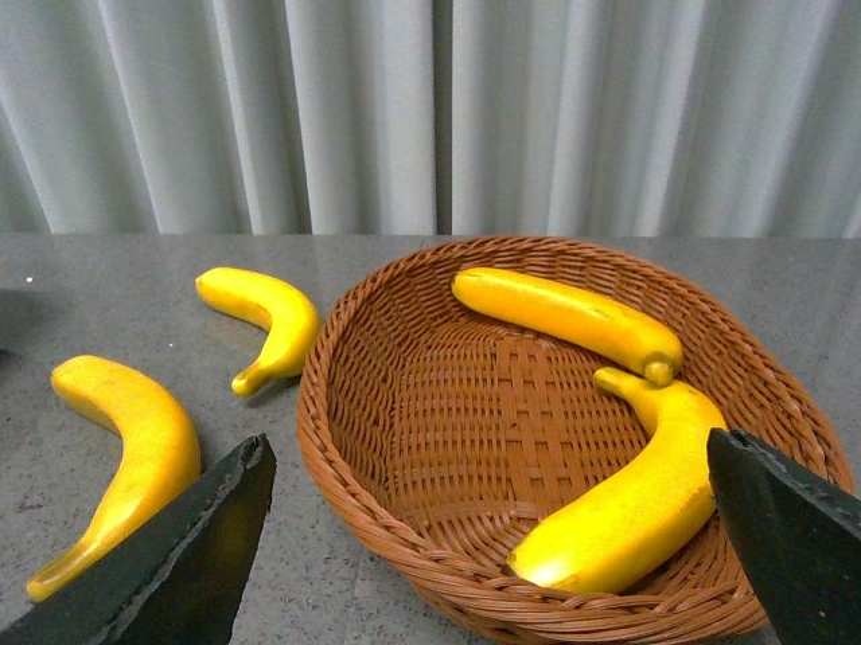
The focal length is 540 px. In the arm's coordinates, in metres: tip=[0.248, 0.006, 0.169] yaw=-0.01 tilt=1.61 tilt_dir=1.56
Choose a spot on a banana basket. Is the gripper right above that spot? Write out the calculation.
Banana basket: pixel (452, 423)
Spot straight below the gripper: below the image
Offset right in the image: about 0.000 m
Offset up in the image: about 0.186 m
Image right, in the arm's axes = (cos(yaw), sin(yaw)) = (cos(-0.01), sin(-0.01)) = (1.000, -0.010)
Image up, in the arm's axes = (-sin(yaw), cos(yaw)) = (0.010, 1.000)
Move = offset right * image right + offset up * image up = 0.000 * (1.000, -0.010) + 0.186 * (0.010, 1.000) = (0.002, 0.186) m
Target = tip + move = (0.248, 0.006) + (0.002, 0.186) = (0.250, 0.192) m
Distance to move = sqrt(0.002^2 + 0.186^2) = 0.186 m
Lined up (within 0.02 m)? 0.186 >= 0.02, so no
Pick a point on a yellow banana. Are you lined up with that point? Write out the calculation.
Yellow banana: pixel (581, 316)
Spot straight below the gripper: below the image
Offset right in the image: about 0.093 m
Offset up in the image: about 0.260 m
Image right, in the arm's axes = (cos(yaw), sin(yaw)) = (cos(-0.01), sin(-0.01)) = (1.000, -0.010)
Image up, in the arm's axes = (-sin(yaw), cos(yaw)) = (0.010, 1.000)
Move = offset right * image right + offset up * image up = 0.093 * (1.000, -0.010) + 0.260 * (0.010, 1.000) = (0.096, 0.259) m
Target = tip + move = (0.248, 0.006) + (0.096, 0.259) = (0.344, 0.265) m
Distance to move = sqrt(0.096^2 + 0.259^2) = 0.276 m
Lined up (within 0.02 m)? 0.276 >= 0.02, so no
